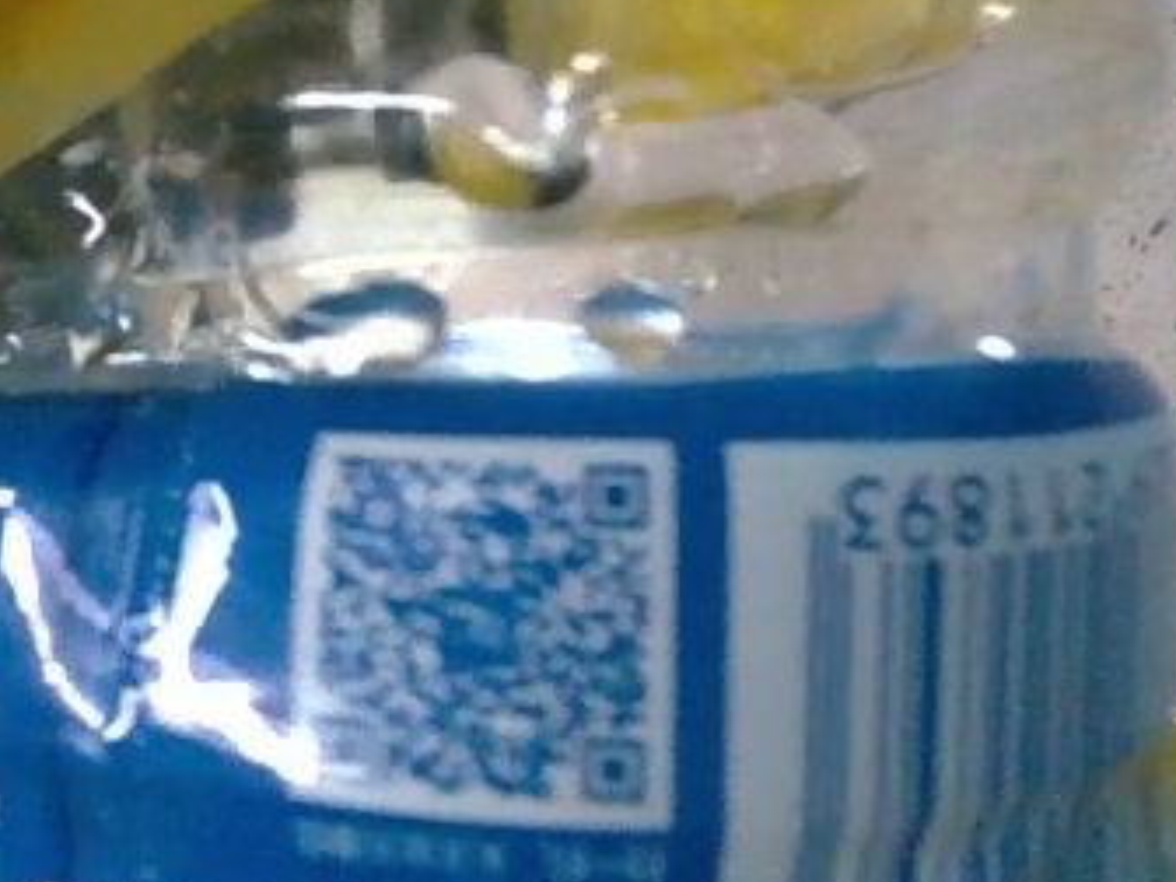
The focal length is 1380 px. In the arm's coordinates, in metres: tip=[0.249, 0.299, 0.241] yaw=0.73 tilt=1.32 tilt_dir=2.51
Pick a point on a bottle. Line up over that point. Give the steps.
Bottle: at (509, 551)
Going straight down, the gripper lands at: (469, 757)
Offset right in the picture ≈ 0.032 m
Offset up in the picture ≈ -0.015 m (as if seen from straight overhead; perspective puts the point's pixel above the landing spot)
Picture right, in the arm's axes = (cos(yaw), sin(yaw)) = (cos(0.73), sin(0.73)) = (0.745, 0.667)
Picture up, in the arm's axes = (-sin(yaw), cos(yaw)) = (-0.667, 0.745)
Move = offset right * picture right + offset up * picture up = 0.032 * (0.745, 0.667) + (-0.015) * (-0.667, 0.745) = (0.034, 0.010) m
Goal = tip + move = (0.249, 0.299) + (0.034, 0.010) = (0.283, 0.309) m
Length of the move = sqrt(0.034^2 + 0.010^2) = 0.035 m
Lined up to begin with (within 0.02 m)? 0.035 >= 0.02, so no
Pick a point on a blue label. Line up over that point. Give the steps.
Blue label: at (579, 726)
Going straight down, the gripper lands at: (469, 757)
Offset right in the picture ≈ 0.032 m
Offset up in the picture ≈ -0.020 m (as if seen from straight overhead; perspective puts the point's pixel above the landing spot)
Picture right, in the arm's axes = (cos(yaw), sin(yaw)) = (cos(0.73), sin(0.73)) = (0.745, 0.667)
Picture up, in the arm's axes = (-sin(yaw), cos(yaw)) = (-0.667, 0.745)
Move = offset right * picture right + offset up * picture up = 0.032 * (0.745, 0.667) + (-0.020) * (-0.667, 0.745) = (0.037, 0.006) m
Goal = tip + move = (0.249, 0.299) + (0.037, 0.006) = (0.286, 0.305) m
Length of the move = sqrt(0.037^2 + 0.006^2) = 0.037 m
Lined up to begin with (within 0.02 m)? 0.037 >= 0.02, so no
